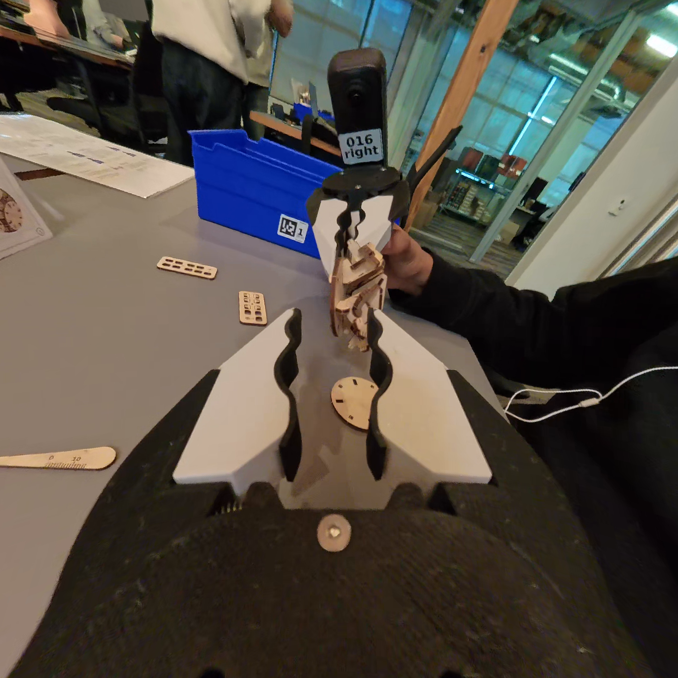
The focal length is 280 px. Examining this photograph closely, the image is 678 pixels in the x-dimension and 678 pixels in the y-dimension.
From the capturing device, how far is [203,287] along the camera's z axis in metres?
0.29

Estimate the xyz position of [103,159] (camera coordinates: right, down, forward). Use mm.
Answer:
(-379, -289, 459)

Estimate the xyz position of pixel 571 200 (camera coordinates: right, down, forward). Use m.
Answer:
(2.027, -1.204, 2.476)

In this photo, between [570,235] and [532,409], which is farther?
[570,235]

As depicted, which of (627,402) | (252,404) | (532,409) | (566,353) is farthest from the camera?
(566,353)

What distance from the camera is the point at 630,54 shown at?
10.121ft

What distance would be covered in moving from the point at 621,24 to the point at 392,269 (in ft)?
14.13

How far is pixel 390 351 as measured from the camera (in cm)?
10.2

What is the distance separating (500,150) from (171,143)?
5509 mm

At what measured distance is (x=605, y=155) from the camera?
228.9cm

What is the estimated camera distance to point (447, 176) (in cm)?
460.1

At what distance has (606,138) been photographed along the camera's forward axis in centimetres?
381.2

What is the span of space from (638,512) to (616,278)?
0.817 feet

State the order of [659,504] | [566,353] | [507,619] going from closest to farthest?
1. [507,619]
2. [659,504]
3. [566,353]

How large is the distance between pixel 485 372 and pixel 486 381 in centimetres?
13.1

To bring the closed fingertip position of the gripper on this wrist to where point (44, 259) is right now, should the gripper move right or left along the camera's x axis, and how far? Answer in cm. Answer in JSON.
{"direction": "left", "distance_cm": 25.2}

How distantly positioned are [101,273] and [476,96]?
6.35m

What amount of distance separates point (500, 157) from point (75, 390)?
6.38m

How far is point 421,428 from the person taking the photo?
0.07 m

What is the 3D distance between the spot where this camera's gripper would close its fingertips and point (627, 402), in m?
0.27

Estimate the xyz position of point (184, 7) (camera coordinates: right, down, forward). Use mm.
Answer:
(-579, -1240, 1066)

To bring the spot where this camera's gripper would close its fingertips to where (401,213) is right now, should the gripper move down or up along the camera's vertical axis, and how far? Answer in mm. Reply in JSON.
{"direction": "up", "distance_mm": 87}

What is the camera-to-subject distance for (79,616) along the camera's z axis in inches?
1.72

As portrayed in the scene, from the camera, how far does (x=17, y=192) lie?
24.3 centimetres

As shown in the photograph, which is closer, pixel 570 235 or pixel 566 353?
pixel 566 353

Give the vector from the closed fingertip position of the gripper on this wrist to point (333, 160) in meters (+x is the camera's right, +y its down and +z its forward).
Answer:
(-0.030, -0.921, 1.335)

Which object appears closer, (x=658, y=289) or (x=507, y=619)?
(x=507, y=619)
